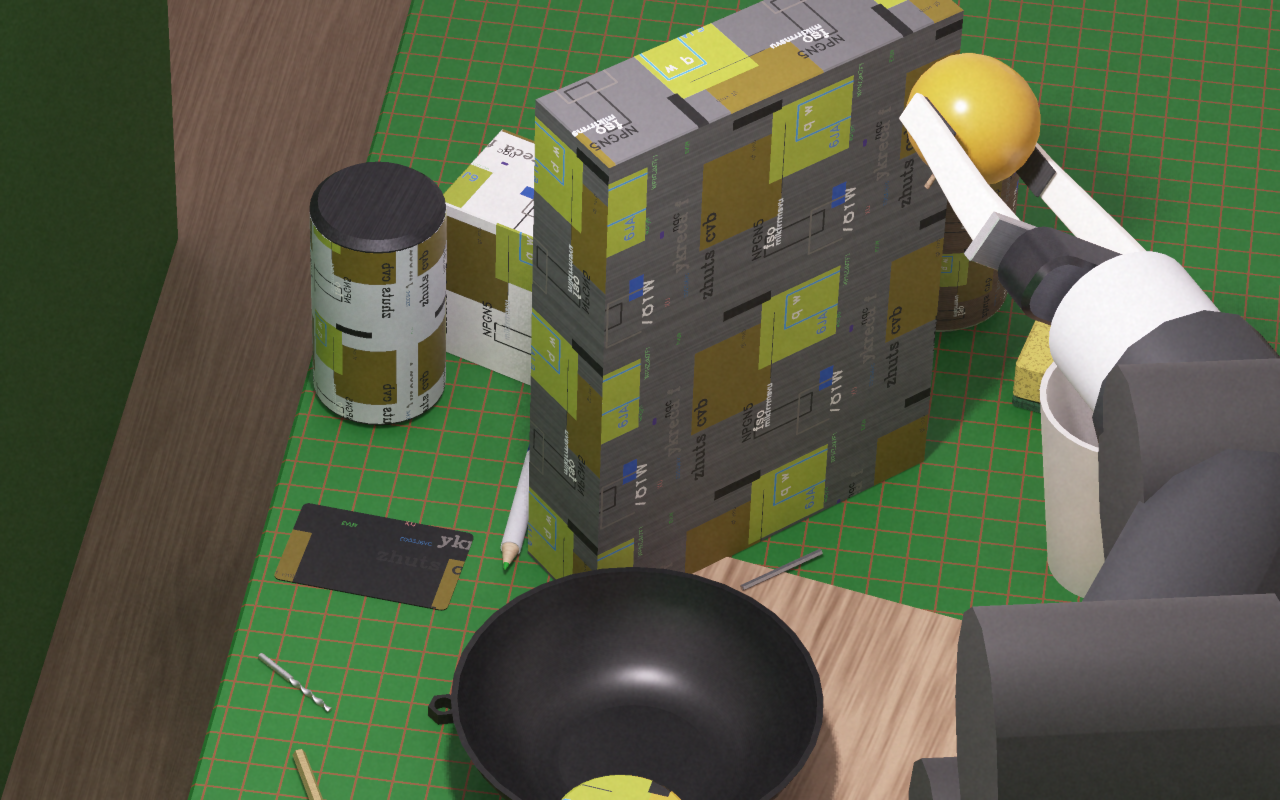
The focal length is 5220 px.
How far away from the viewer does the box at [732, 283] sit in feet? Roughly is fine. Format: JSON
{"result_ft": 8}
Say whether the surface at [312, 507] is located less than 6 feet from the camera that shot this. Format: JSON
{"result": false}
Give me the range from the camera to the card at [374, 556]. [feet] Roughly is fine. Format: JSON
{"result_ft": 8}
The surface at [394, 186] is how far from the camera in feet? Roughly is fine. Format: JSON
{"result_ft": 8}
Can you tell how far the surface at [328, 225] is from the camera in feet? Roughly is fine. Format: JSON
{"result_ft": 8}
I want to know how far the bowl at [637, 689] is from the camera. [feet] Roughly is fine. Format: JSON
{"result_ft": 8}
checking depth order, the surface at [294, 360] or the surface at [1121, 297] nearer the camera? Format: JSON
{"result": "surface at [1121, 297]"}
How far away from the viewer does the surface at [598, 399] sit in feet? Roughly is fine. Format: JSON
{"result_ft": 8}
